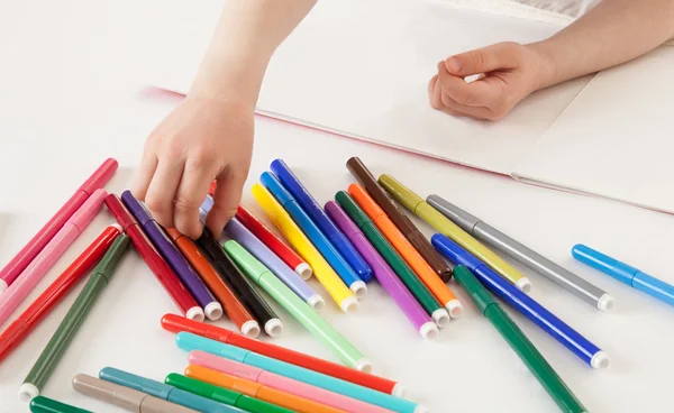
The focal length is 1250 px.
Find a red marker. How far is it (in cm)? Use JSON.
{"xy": [281, 355], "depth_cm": 67.8}
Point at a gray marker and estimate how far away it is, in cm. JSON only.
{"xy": [522, 254], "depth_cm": 74.2}
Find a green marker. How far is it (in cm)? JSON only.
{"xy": [73, 320], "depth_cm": 69.7}
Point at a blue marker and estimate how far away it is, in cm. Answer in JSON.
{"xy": [524, 303], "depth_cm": 70.4}
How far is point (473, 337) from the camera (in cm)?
69.8
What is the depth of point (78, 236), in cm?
76.8
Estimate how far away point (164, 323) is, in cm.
69.7
